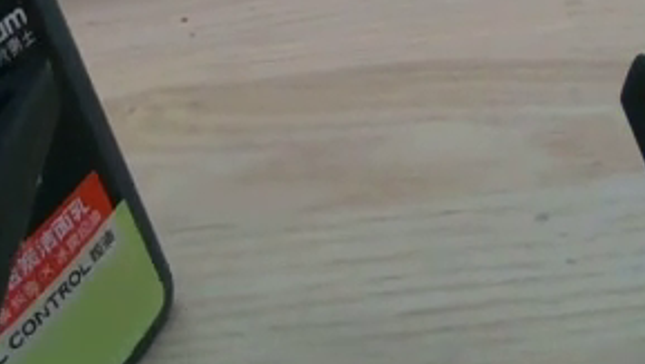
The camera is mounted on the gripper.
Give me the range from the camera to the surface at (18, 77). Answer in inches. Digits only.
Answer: 4.5
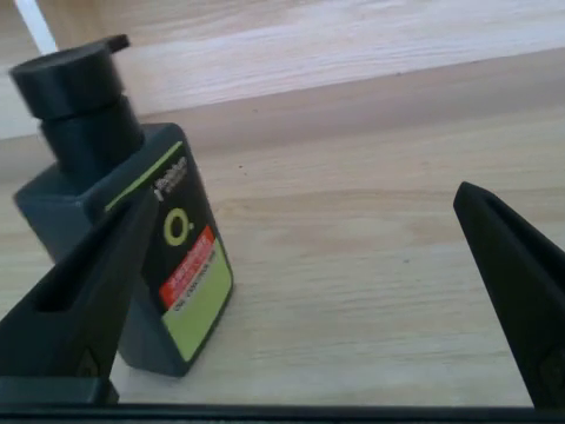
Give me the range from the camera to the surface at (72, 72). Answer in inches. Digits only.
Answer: 4.4
